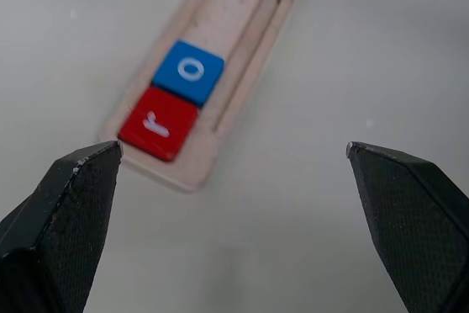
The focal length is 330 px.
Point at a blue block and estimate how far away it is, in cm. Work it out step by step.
Location: (189, 72)
Endpoints: (164, 60), (214, 84)
Span in the image = √((214 - 164)² + (84 - 60)²) = 55 px
Physical span ≈ 3.0 cm
Distance = focal length × physical span / span in the image = 330 × 3.0 / 55 = 18.0 cm
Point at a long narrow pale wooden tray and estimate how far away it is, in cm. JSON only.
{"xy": [234, 13], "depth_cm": 20.0}
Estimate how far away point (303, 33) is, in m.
0.191
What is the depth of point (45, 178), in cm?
6.9
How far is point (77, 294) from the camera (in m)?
0.069
